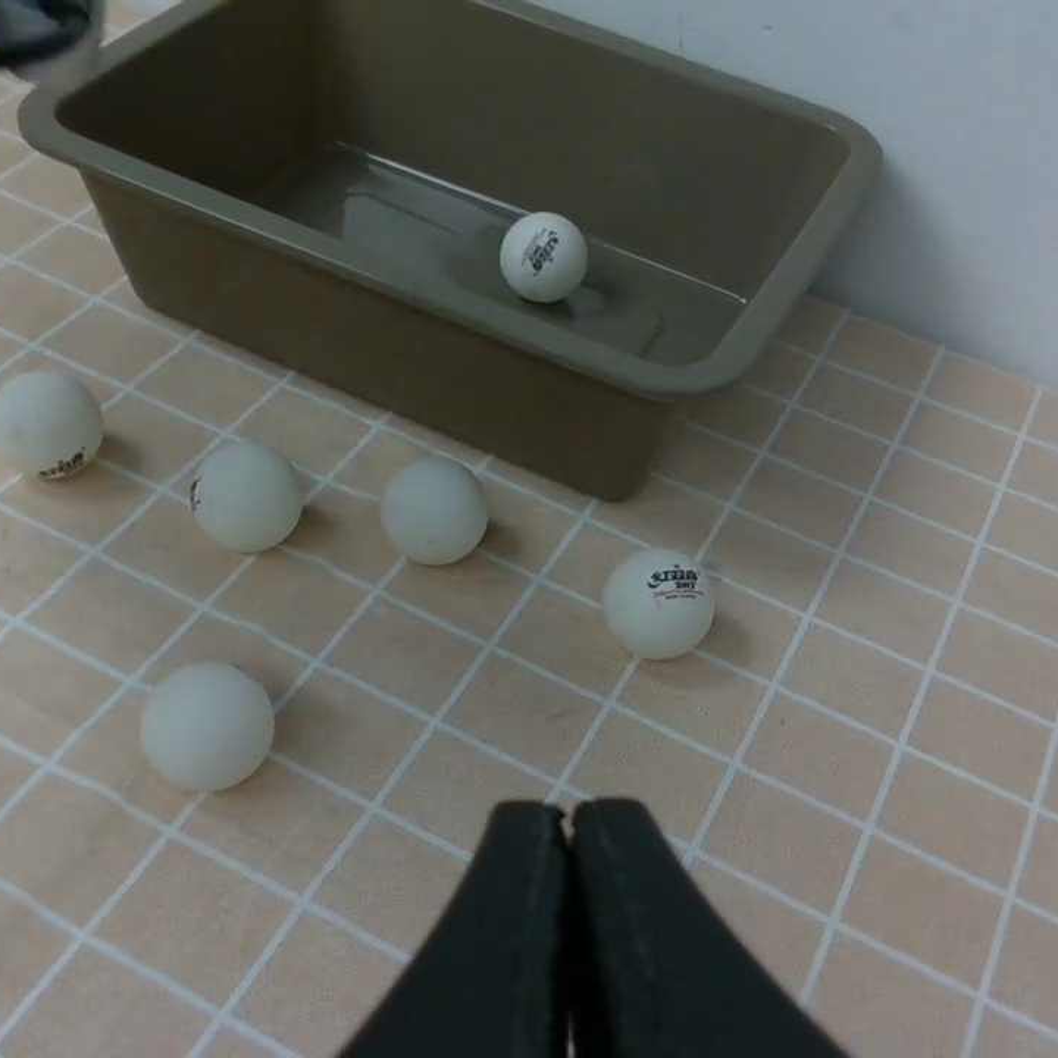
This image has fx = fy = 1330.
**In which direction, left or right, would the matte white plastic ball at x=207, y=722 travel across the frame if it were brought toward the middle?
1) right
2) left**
1) right

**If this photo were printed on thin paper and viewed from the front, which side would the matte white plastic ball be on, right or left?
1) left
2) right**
1) left

